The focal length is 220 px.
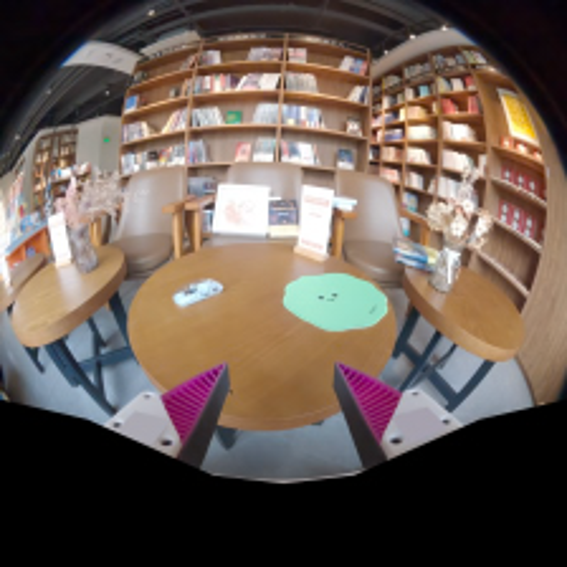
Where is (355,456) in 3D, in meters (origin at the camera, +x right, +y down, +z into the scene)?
(0.248, 0.602, 0.550)

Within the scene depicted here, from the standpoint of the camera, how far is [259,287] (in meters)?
0.517

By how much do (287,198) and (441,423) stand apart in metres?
1.264

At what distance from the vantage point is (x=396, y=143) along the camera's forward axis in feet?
8.670

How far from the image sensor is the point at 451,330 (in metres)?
0.436

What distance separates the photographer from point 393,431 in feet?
0.220

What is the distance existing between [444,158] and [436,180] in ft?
1.082

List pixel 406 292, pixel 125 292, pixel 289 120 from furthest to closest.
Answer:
pixel 289 120 → pixel 125 292 → pixel 406 292

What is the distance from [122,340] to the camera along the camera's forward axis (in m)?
0.933

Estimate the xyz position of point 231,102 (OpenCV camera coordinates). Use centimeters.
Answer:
(-54.3, -187.2, 166.8)

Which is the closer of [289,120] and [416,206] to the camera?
[289,120]

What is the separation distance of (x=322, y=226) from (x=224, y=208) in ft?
2.295

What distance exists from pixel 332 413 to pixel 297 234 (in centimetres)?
98.4

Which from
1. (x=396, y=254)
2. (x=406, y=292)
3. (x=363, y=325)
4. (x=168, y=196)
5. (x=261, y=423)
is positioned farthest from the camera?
(x=168, y=196)

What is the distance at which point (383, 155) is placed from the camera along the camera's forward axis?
122.81 inches

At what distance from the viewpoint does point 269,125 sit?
1.635m

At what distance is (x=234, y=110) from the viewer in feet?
5.661

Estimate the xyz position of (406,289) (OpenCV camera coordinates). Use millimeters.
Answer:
(387, 23, 626)

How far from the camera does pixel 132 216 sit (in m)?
1.103

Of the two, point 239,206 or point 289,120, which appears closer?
point 239,206

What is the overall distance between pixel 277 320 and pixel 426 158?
301.6 centimetres

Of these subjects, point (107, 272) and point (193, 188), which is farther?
point (193, 188)

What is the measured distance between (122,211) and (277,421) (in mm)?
1465
